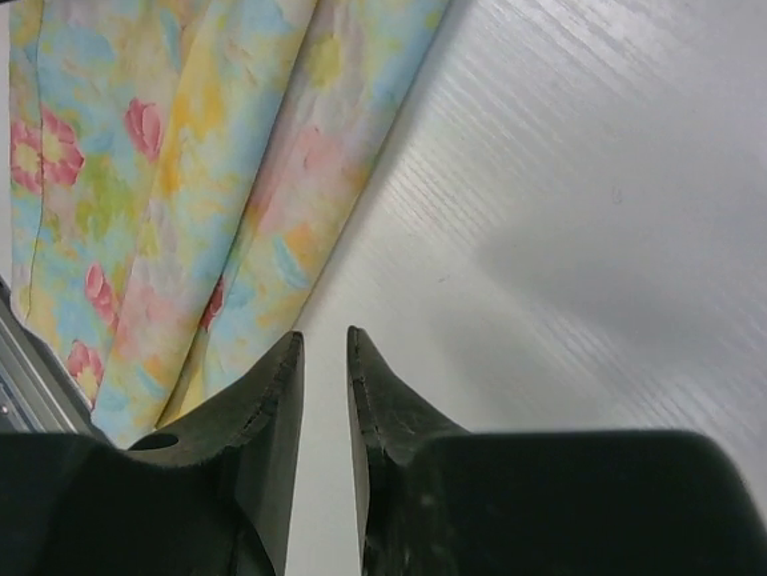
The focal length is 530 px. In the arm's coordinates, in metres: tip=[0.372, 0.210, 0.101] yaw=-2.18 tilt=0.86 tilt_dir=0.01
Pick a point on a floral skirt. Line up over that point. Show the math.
Floral skirt: pixel (183, 176)
Going straight down, the gripper lands at: (420, 295)
Error right in the image ~ -0.113 m
Error up in the image ~ 0.044 m
Image right, in the arm's axes = (cos(yaw), sin(yaw)) = (cos(-2.18), sin(-2.18)) = (-0.572, -0.820)
Image up, in the arm's axes = (-sin(yaw), cos(yaw)) = (0.820, -0.572)
Move = error right * image right + error up * image up = -0.113 * (-0.572, -0.820) + 0.044 * (0.820, -0.572) = (0.101, 0.067) m
Target = tip + move = (0.372, 0.210) + (0.101, 0.067) = (0.473, 0.277) m
Distance to move = sqrt(0.101**2 + 0.067**2) = 0.121 m
Lined up before the move (within 0.02 m)? 0.121 >= 0.02, so no
